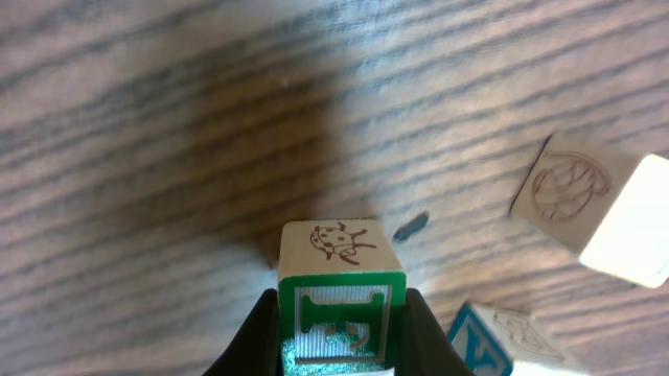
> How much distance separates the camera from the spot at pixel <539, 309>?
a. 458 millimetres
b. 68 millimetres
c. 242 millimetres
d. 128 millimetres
d
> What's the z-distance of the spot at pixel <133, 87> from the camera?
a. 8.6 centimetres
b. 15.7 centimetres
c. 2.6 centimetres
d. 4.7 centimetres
a
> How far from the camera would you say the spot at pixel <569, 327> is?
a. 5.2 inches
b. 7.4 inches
a
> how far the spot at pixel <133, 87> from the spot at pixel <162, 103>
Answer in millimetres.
8 millimetres
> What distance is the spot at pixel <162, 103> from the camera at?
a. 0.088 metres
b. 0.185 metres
a
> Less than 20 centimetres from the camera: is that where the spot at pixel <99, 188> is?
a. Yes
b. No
a
